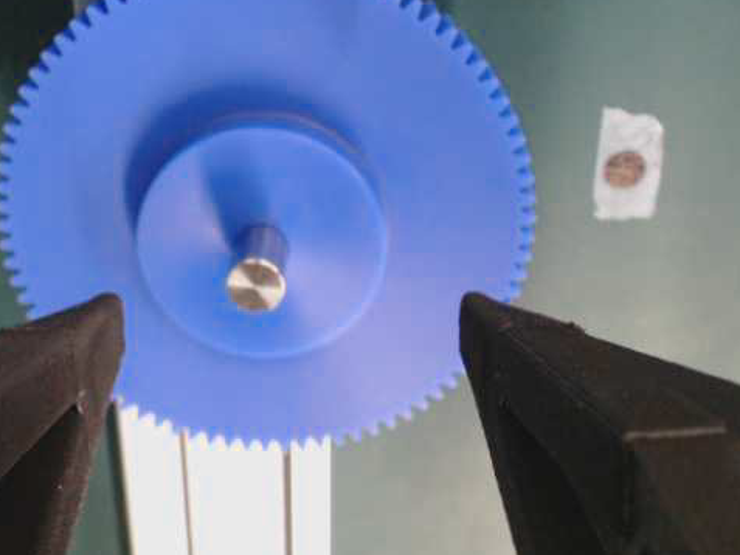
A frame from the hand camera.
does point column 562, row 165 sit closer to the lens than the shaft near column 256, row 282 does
nope
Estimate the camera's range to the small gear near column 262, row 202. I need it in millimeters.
approx. 213 millimeters
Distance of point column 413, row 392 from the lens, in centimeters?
approx. 24.7 centimeters
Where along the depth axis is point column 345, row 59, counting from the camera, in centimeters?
approx. 20.8 centimeters
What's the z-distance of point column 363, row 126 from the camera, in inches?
approx. 8.5 inches
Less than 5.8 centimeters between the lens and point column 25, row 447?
nope
